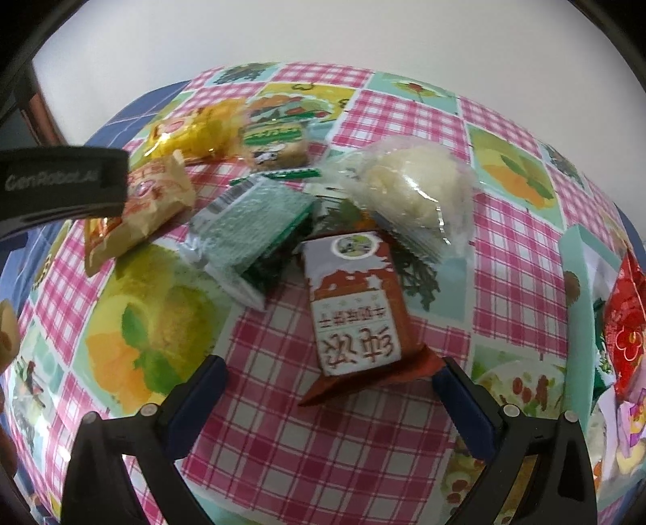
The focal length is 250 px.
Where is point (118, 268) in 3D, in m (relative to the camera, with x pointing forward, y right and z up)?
(0.136, -0.156, 0.012)

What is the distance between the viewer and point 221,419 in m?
0.101

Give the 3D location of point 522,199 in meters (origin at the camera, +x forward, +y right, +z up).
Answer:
(0.165, 0.177, 0.077)

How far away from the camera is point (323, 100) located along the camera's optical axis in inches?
8.46

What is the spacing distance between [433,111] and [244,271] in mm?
268

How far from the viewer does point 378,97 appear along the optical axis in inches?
8.61

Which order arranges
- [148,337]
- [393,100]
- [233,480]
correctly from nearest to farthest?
[233,480], [148,337], [393,100]

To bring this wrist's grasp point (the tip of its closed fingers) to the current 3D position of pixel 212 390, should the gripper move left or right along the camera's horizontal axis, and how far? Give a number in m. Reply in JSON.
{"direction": "left", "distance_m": 0.050}

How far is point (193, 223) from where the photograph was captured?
11.6 cm

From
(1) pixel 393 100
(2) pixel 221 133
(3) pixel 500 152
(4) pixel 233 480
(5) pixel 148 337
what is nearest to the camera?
(4) pixel 233 480

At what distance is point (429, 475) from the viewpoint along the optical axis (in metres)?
0.088

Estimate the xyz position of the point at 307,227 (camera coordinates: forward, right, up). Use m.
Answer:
(0.131, -0.011, 0.030)

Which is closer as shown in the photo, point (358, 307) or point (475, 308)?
point (358, 307)

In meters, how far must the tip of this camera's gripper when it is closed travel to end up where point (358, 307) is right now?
0.041

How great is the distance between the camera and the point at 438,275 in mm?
136

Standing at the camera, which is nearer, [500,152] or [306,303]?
[306,303]

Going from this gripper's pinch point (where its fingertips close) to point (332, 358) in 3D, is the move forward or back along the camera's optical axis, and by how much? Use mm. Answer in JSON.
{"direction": "back", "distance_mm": 36}

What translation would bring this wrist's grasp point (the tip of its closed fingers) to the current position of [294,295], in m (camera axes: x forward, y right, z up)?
(0.001, -0.018, 0.030)

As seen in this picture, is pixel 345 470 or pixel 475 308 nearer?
pixel 345 470

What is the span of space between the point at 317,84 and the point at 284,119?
127 mm

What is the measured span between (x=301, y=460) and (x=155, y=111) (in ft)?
1.633

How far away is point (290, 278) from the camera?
0.134 metres

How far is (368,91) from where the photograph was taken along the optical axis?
22.3 cm

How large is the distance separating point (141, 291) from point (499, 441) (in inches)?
7.76

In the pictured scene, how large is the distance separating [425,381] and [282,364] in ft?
0.234

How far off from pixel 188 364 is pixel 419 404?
120 mm

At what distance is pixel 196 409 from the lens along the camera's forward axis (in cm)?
7.6
